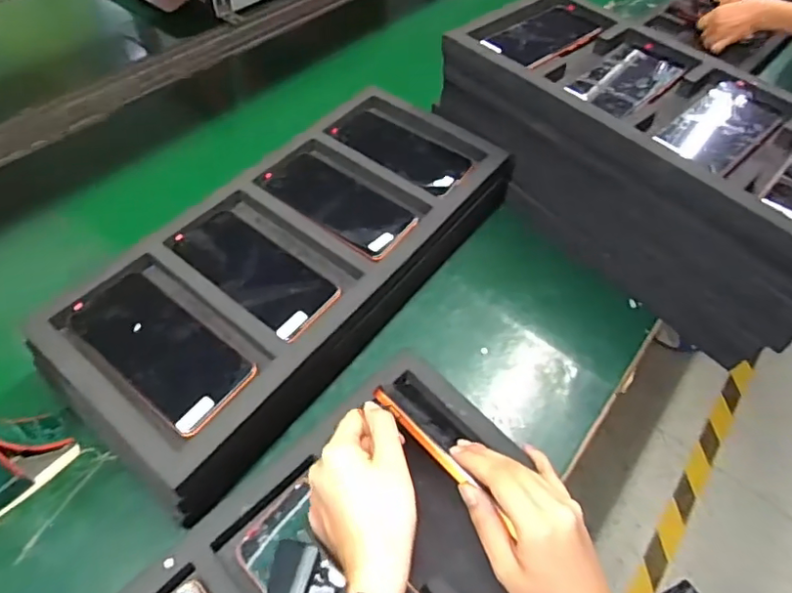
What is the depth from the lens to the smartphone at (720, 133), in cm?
59.0
